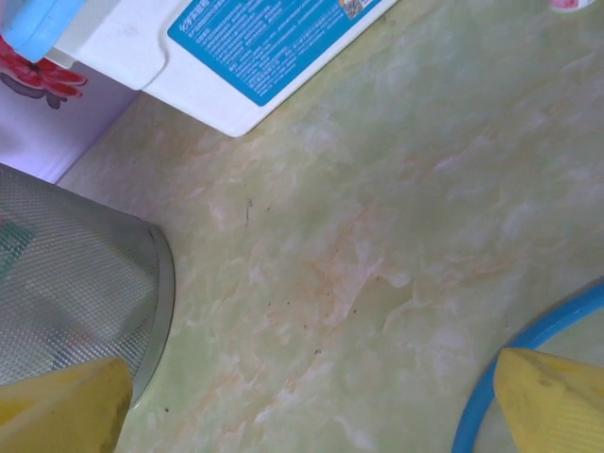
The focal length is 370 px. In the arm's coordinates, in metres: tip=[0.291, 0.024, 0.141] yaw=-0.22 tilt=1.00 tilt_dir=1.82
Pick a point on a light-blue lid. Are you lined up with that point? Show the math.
Light-blue lid: at (34, 24)
Going straight down, the gripper lands at: (455, 376)
Error right in the picture ~ -0.142 m
Error up in the picture ~ 0.181 m
Picture right, in the arm's axes = (cos(yaw), sin(yaw)) = (cos(-0.22), sin(-0.22)) = (0.976, -0.218)
Picture up, in the arm's axes = (-sin(yaw), cos(yaw)) = (0.218, 0.976)
Move = error right * picture right + error up * picture up = -0.142 * (0.976, -0.218) + 0.181 * (0.218, 0.976) = (-0.099, 0.208) m
Goal = tip + move = (0.291, 0.024) + (-0.099, 0.208) = (0.192, 0.232) m
Distance to move = sqrt((-0.099)**2 + 0.208**2) = 0.230 m
Lined up (within 0.02 m)? 0.230 >= 0.02, so no
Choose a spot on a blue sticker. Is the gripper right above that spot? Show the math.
Blue sticker: at (257, 42)
Going straight down, the gripper lands at: (455, 376)
Error right in the picture ~ -0.080 m
Error up in the picture ~ 0.229 m
Picture right, in the arm's axes = (cos(yaw), sin(yaw)) = (cos(-0.22), sin(-0.22)) = (0.976, -0.218)
Picture up, in the arm's axes = (-sin(yaw), cos(yaw)) = (0.218, 0.976)
Move = error right * picture right + error up * picture up = -0.080 * (0.976, -0.218) + 0.229 * (0.218, 0.976) = (-0.028, 0.241) m
Goal = tip + move = (0.291, 0.024) + (-0.028, 0.241) = (0.263, 0.265) m
Distance to move = sqrt((-0.028)**2 + 0.241**2) = 0.243 m
Lined up (within 0.02 m)? 0.243 >= 0.02, so no
